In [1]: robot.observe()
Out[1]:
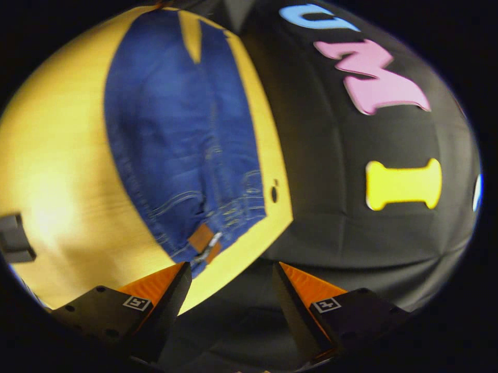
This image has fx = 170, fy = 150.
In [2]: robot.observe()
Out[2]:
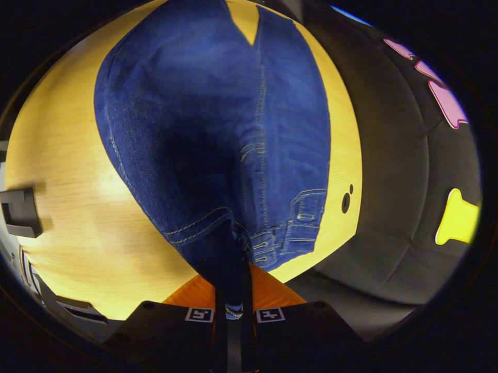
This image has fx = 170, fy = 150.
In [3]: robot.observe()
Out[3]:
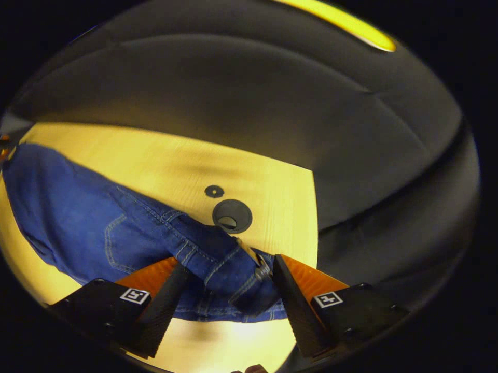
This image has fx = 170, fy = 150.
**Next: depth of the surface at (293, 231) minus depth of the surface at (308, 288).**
Close to 18.1 centimetres.

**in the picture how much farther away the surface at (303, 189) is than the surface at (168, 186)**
Around 5.5 centimetres, I think.

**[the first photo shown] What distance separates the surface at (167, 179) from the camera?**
19.3 centimetres or so.

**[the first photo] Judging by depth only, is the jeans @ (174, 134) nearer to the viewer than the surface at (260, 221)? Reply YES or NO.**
YES.

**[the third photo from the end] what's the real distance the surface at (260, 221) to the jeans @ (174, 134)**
They're about 31.7 centimetres apart.

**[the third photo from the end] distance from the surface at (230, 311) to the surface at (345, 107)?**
Estimated: 95.5 centimetres.

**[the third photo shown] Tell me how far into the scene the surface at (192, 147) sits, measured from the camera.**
Roughly 30.5 centimetres from the viewpoint.

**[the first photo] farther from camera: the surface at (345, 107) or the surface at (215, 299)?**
The surface at (215, 299) is further away.

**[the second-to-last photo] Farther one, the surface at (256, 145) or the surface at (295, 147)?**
The surface at (295, 147).

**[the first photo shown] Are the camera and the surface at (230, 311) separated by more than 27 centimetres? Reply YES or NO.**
YES.

